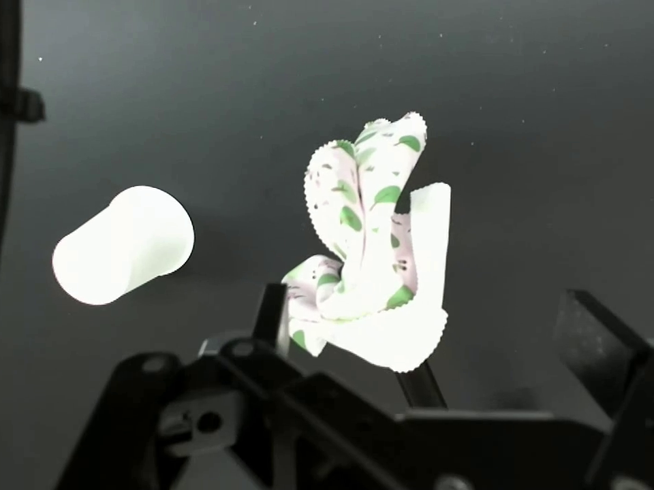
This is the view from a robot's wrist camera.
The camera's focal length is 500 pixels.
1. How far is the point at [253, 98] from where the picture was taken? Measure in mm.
Approximately 449 mm.
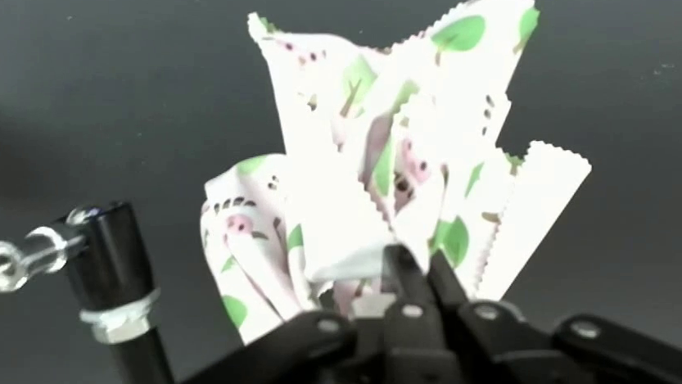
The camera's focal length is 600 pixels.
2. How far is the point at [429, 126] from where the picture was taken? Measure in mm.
Approximately 173 mm.
